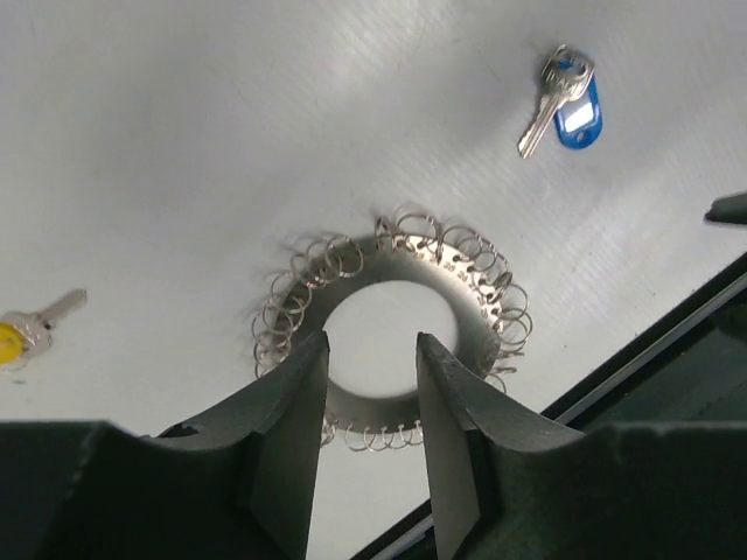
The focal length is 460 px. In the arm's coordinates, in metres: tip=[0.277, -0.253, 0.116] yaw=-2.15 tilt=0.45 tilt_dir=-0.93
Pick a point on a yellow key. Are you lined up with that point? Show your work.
Yellow key: at (12, 338)
Spot straight below the gripper: (341, 232)
Error right in the picture ≈ -0.174 m
Error up in the picture ≈ -0.047 m
Picture right, in the arm's axes = (cos(yaw), sin(yaw)) = (cos(-2.15), sin(-2.15)) = (-0.547, -0.837)
Picture up, in the arm's axes = (-sin(yaw), cos(yaw)) = (0.837, -0.547)
Move = error right × picture right + error up × picture up = -0.174 × (-0.547, -0.837) + (-0.047) × (0.837, -0.547) = (0.056, 0.171) m
Target = tip + move = (0.277, -0.253) + (0.056, 0.171) = (0.333, -0.082) m
Distance to move = √(0.056² + 0.171²) = 0.180 m
Lined up (within 0.02 m)? 0.180 ≥ 0.02, so no
